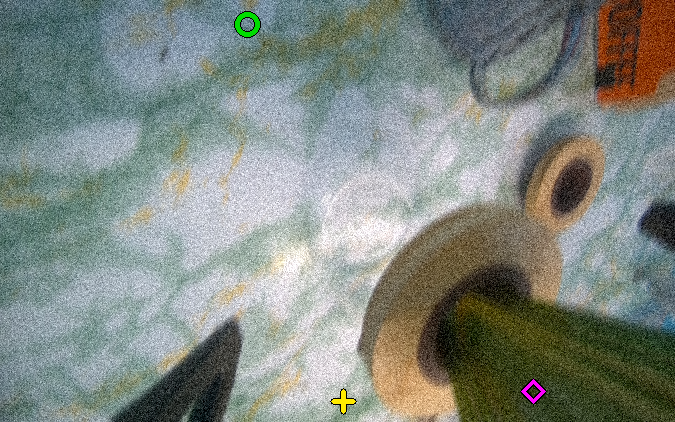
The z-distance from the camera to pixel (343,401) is 28 centimeters.
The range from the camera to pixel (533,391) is 6 centimeters.
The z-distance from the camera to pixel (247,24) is 14 centimeters.
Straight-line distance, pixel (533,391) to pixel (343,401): 29 centimeters.
